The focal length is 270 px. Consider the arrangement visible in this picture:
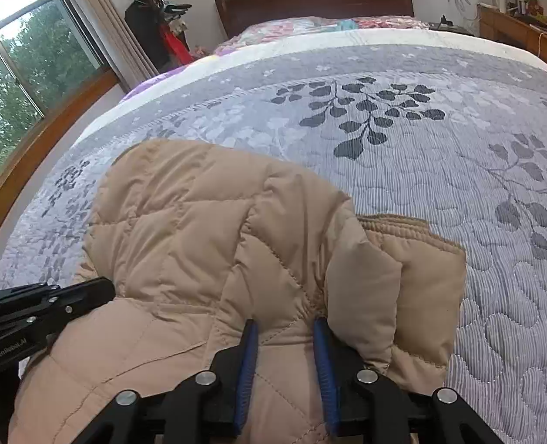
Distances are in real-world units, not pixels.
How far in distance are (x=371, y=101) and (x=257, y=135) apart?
13.0 cm

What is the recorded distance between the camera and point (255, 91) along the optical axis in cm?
36.2

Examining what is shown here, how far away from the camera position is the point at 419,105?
0.770 ft

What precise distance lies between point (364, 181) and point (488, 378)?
15.5 cm

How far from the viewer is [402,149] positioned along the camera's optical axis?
0.201 m

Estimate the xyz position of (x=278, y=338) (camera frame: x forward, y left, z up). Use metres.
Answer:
(0.116, -0.002, -0.054)

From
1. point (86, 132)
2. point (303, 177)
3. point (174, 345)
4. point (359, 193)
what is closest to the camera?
point (174, 345)

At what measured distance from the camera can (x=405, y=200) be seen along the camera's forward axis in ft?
0.549

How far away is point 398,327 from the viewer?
92 millimetres

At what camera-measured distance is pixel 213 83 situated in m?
0.456

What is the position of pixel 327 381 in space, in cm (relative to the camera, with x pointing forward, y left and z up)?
(7.2, -1.7, -5.0)

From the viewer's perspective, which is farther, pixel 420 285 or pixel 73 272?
pixel 73 272

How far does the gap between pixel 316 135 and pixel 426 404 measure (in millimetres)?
232

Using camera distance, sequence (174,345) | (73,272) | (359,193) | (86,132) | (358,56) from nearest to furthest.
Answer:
(174,345) < (359,193) < (73,272) < (358,56) < (86,132)

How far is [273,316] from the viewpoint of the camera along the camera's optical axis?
122 millimetres

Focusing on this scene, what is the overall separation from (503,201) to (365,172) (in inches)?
4.37

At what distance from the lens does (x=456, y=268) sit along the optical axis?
0.097 meters

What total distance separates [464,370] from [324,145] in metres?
0.204

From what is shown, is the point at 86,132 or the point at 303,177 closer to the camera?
the point at 303,177

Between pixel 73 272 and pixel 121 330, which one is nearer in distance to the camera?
pixel 121 330

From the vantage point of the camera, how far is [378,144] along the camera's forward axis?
0.696ft

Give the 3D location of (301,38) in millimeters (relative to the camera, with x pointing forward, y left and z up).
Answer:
(527, -60, 446)

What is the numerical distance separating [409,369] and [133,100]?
909 mm
